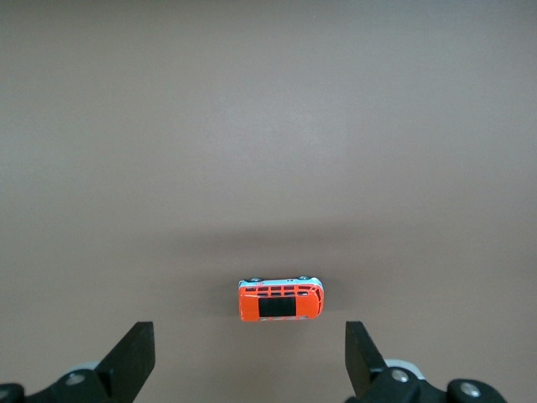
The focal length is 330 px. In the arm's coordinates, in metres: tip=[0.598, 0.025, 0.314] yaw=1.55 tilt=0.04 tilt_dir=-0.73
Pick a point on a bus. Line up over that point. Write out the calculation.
Bus: at (281, 300)
Where the gripper would land: (270, 221)
Offset right in the picture: about 0.015 m
Offset up in the picture: about -0.099 m
Picture right, in the arm's axes = (cos(yaw), sin(yaw)) = (cos(1.55), sin(1.55)) = (0.021, 1.000)
Picture up, in the arm's axes = (-sin(yaw), cos(yaw)) = (-1.000, 0.021)
Move = offset right * picture right + offset up * picture up = 0.015 * (0.021, 1.000) + (-0.099) * (-1.000, 0.021) = (0.099, 0.013) m
Goal = tip + move = (0.598, 0.025) + (0.099, 0.013) = (0.697, 0.038) m
Length of the move = sqrt(0.099^2 + 0.013^2) = 0.100 m
Lined up before moving (within 0.02 m)? 0.100 >= 0.02, so no
